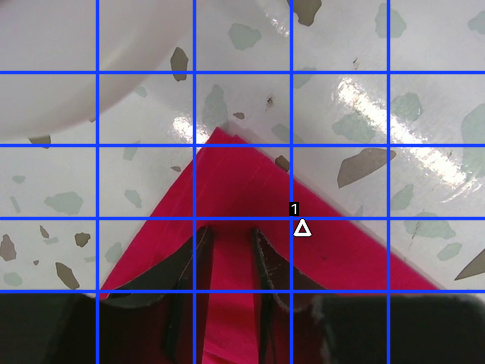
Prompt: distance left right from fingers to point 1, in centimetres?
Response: right by 3.5 centimeters

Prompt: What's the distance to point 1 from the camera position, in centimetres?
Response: 14.3 centimeters

